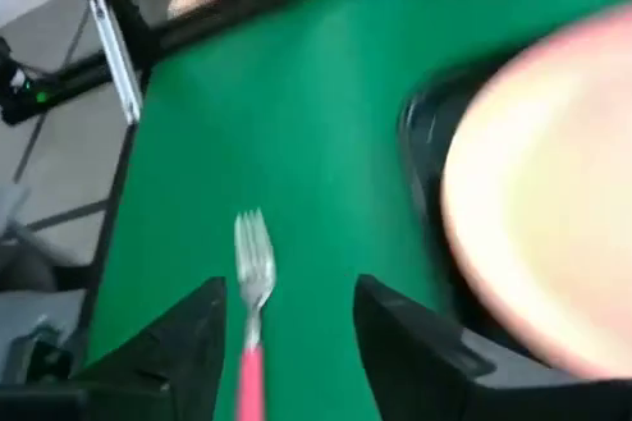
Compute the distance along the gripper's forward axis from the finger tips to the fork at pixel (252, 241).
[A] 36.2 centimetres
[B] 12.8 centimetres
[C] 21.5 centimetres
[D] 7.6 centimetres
[C] 21.5 centimetres
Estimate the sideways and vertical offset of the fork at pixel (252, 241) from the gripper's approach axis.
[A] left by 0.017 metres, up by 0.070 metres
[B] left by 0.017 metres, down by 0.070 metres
[B] left by 0.017 metres, down by 0.070 metres
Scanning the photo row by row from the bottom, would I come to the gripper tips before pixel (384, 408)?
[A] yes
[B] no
[B] no
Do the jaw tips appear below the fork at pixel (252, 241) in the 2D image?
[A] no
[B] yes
[B] yes
